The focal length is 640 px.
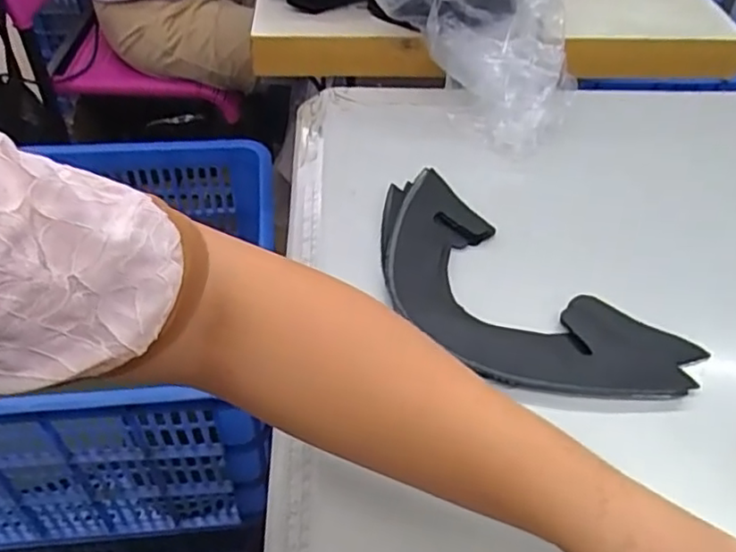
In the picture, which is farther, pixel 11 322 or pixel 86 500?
pixel 86 500

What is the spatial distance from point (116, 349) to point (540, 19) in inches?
20.27

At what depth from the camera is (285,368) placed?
0.294 metres

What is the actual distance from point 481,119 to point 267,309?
0.388 metres

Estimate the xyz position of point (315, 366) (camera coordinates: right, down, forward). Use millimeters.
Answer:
(-24, 42, 293)

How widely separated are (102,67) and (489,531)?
3.669 feet

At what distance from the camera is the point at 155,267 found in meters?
0.264

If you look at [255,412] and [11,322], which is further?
[255,412]

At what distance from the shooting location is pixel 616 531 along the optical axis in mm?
268

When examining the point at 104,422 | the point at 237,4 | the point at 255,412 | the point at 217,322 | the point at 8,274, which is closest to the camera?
the point at 8,274

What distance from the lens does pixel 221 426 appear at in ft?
2.073

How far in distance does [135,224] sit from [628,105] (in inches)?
21.58

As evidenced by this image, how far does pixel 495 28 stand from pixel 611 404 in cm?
36.5

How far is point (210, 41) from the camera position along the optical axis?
1.077m

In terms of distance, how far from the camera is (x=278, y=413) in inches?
12.29

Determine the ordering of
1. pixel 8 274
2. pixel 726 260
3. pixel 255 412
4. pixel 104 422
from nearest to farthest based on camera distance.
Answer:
pixel 8 274 → pixel 255 412 → pixel 726 260 → pixel 104 422

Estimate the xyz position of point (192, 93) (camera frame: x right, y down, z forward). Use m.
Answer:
(-0.314, -0.327, 1.136)

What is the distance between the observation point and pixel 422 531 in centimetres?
36.4

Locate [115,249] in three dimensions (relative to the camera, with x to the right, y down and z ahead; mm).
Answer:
(-100, -10, 251)

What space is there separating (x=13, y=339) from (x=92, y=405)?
36.0 centimetres

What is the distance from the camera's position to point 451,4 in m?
0.586

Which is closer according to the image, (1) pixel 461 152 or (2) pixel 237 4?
(1) pixel 461 152

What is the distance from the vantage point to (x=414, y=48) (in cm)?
68.1
